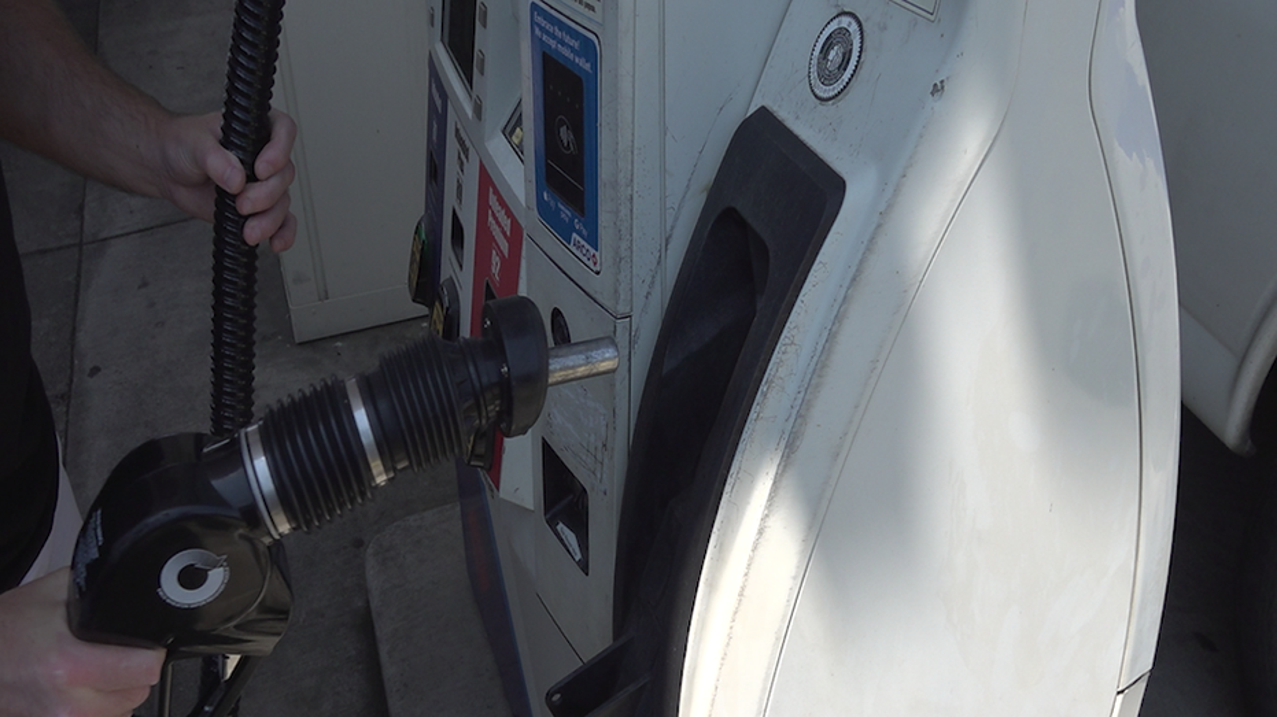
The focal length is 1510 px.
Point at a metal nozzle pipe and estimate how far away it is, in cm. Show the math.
Position in the image: (582, 361)
Edges: (549, 370), (616, 350)
Span in the image = sqrt((616 - 549)^2 + (370 - 350)^2) = 70 px
True span ≈ 5.2 cm
Depth = focal length * true span / span in the image = 1510 * 5.2 / 70 = 112.2 cm
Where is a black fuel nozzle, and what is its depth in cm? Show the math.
Position in the image: (295, 481)
Edges: (73, 613), (612, 342)
Span in the image = sqrt((612 - 73)^2 + (613 - 342)^2) = 603 px
True span ≈ 39.9 cm
Depth = focal length * true span / span in the image = 1510 * 39.9 / 603 = 99.9 cm
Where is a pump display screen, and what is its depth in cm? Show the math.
Position in the image: (564, 132)
Edges: (557, 61), (578, 213)
Span in the image = sqrt((578 - 557)^2 + (213 - 61)^2) = 153 px
True span ≈ 12.0 cm
Depth = focal length * true span / span in the image = 1510 * 12.0 / 153 = 118.4 cm
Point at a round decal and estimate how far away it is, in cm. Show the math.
Position in the image: (836, 56)
Edges: (820, 100), (851, 13)
Span in the image = sqrt((851 - 820)^2 + (100 - 13)^2) = 92 px
True span ≈ 6.3 cm
Depth = focal length * true span / span in the image = 1510 * 6.3 / 92 = 103.4 cm
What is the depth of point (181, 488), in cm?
98.5
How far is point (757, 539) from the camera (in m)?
1.006
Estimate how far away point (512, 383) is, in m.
1.016
